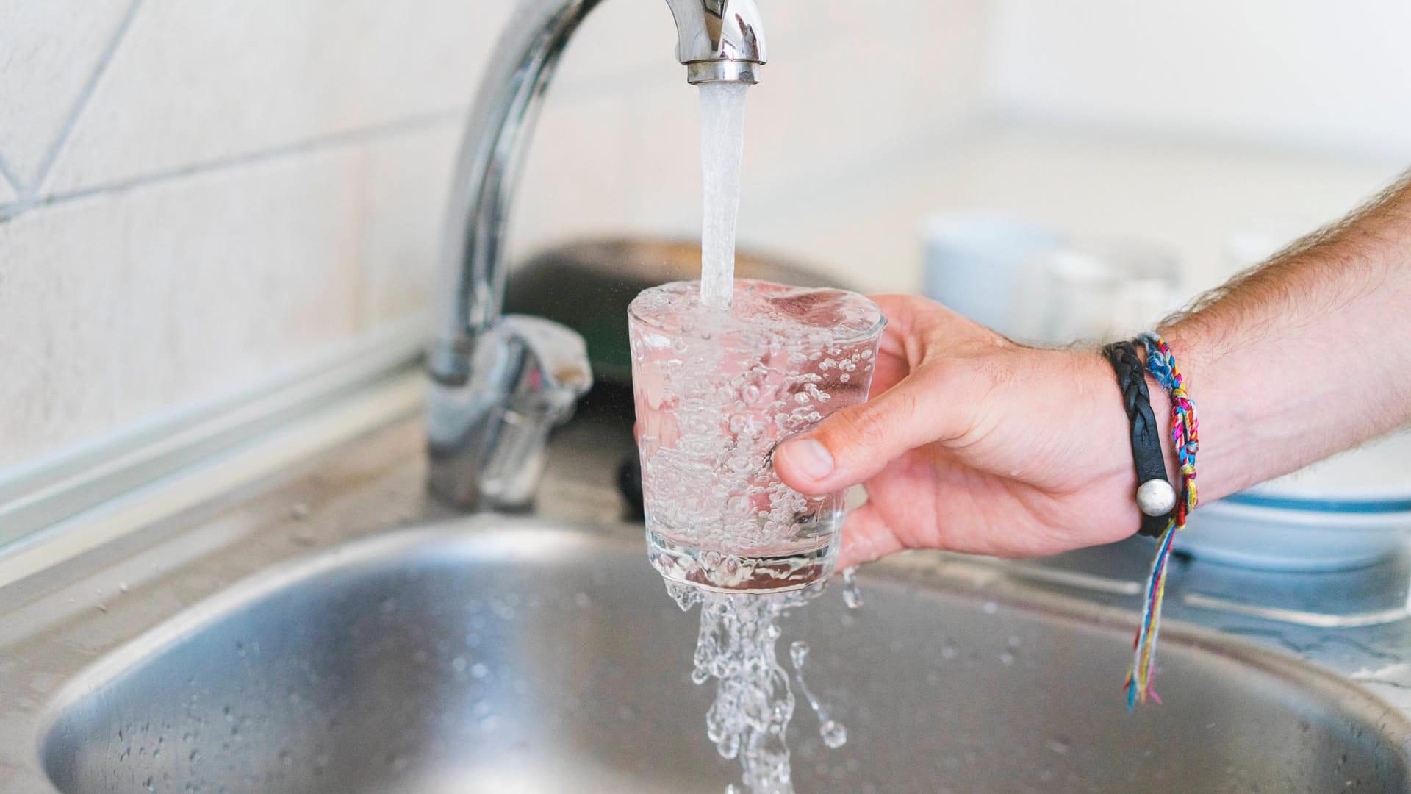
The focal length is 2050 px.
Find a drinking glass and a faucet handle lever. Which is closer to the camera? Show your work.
Drinking glass: at (741, 426), depth: about 60.3 cm
Faucet handle lever: at (505, 413), depth: about 78.2 cm
Comparison: 60.3 < 78.2
Answer: drinking glass
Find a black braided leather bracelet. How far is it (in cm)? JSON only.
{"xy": [1143, 440], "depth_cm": 68.6}
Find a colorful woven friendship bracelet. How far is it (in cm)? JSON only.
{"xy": [1177, 517], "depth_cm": 70.1}
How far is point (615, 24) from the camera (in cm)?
105.1
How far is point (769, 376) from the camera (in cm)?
59.8
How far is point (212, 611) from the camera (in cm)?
70.8
